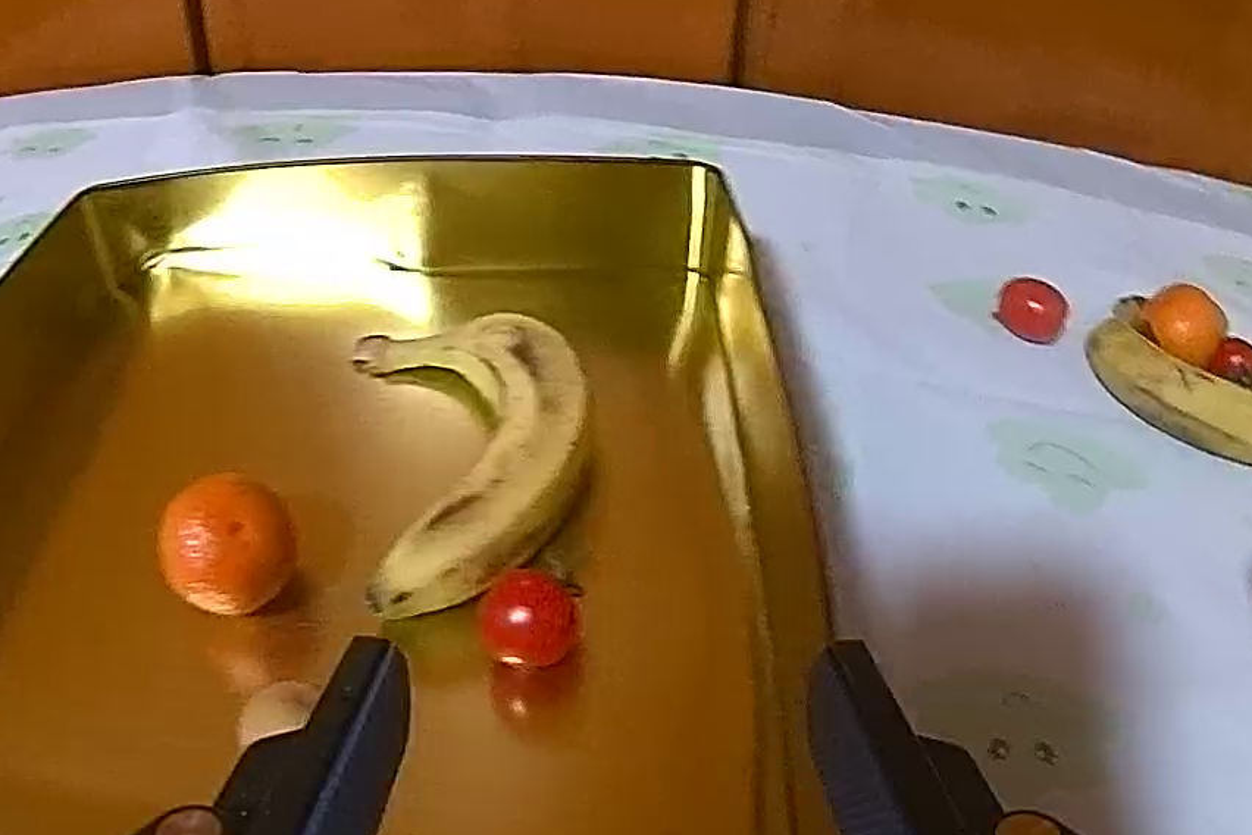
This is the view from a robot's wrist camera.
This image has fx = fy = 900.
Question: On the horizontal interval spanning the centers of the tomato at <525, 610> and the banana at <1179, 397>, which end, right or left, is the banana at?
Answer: Right

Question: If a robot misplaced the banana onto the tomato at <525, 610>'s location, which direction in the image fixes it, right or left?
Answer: Right

